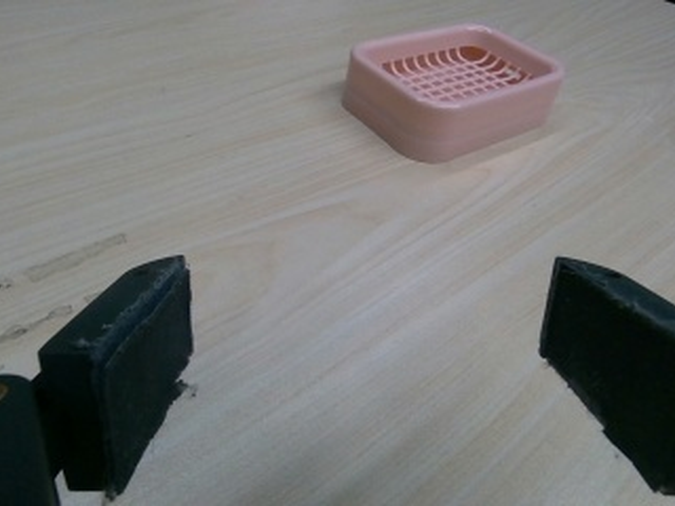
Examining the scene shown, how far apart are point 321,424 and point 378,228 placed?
0.321 ft

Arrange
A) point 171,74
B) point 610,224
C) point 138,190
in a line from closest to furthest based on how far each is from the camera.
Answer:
point 138,190, point 610,224, point 171,74

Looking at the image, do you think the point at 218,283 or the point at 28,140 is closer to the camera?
the point at 218,283

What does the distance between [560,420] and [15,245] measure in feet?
0.723

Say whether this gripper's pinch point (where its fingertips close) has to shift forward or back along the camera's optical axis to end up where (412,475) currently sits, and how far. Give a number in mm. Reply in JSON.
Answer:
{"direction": "forward", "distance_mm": 30}

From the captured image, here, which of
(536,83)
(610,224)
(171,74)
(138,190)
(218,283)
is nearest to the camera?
(218,283)

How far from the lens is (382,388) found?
16.1cm

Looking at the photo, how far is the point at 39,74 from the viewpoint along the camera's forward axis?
27.2 centimetres

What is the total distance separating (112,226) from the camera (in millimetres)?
196

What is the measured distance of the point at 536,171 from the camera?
0.265 metres

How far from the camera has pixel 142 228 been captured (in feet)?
0.649

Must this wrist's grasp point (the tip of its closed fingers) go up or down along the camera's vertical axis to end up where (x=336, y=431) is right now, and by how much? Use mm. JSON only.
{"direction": "down", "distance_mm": 52}

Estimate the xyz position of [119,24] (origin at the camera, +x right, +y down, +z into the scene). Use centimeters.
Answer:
(-16.1, -16.9, 32.9)

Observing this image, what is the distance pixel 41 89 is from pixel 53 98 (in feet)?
0.041

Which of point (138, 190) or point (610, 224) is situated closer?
point (138, 190)

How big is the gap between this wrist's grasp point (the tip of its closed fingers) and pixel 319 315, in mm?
70

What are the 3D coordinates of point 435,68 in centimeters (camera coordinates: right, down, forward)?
(6.4, -12.1, 29.9)

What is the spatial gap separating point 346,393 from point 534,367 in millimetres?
73

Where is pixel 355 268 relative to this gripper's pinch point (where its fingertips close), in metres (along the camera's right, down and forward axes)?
(0.000, 0.000, 0.085)

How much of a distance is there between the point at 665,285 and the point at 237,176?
0.688 ft

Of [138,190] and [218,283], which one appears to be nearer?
[218,283]

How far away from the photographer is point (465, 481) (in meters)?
0.143

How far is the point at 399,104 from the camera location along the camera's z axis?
24.7 centimetres

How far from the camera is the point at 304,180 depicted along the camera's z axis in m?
0.234

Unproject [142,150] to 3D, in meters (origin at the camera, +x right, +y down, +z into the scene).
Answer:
(-0.102, -0.053, 0.234)

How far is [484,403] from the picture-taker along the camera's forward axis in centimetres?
16.2
